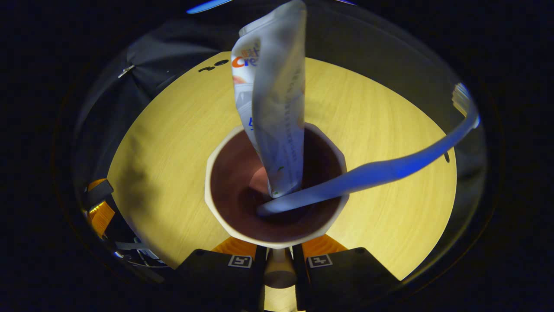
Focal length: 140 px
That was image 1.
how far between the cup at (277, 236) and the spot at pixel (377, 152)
~0.226 m
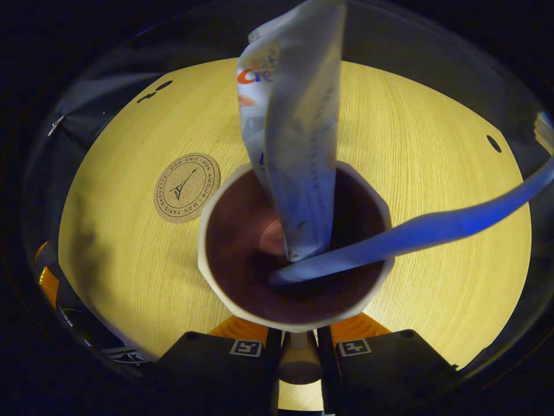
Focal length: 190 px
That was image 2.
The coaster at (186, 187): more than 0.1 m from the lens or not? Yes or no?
yes
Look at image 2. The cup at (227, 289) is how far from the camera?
~0.065 m
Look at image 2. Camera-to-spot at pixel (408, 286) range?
~0.120 m
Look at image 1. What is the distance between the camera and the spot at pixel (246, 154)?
~0.105 m
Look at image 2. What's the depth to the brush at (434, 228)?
~0.035 m
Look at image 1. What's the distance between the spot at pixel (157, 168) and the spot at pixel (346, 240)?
~0.362 m
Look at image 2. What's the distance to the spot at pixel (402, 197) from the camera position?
~0.150 m
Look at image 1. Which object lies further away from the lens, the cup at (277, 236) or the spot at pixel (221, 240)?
the spot at pixel (221, 240)
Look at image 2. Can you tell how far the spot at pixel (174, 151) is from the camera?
~0.207 m
